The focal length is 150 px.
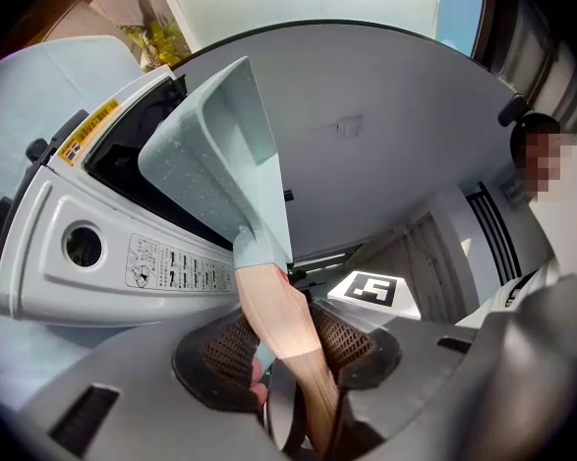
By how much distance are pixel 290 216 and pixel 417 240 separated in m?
2.037

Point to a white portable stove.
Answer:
(82, 266)

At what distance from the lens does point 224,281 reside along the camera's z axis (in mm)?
179

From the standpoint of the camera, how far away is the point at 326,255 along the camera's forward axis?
3611mm

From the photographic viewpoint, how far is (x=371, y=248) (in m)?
3.035

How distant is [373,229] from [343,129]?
5.282 ft

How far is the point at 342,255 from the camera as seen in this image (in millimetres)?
4031

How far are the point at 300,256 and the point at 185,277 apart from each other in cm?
215.2

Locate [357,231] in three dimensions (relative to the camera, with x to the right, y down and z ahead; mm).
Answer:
(845, 13, 1725)

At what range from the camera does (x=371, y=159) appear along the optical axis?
2.291 feet

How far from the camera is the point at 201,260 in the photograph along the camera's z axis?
0.479 feet

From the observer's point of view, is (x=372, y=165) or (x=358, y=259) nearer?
(x=372, y=165)

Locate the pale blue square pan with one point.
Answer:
[213, 168]

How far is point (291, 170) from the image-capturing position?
0.690 metres

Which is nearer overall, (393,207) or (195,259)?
(195,259)

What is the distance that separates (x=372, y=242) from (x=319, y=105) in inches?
120.75

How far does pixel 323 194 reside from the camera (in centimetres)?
91.8

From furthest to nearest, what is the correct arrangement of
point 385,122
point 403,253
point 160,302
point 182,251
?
point 403,253
point 385,122
point 182,251
point 160,302

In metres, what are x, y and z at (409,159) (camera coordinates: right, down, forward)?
(0.753, -0.441, 0.720)
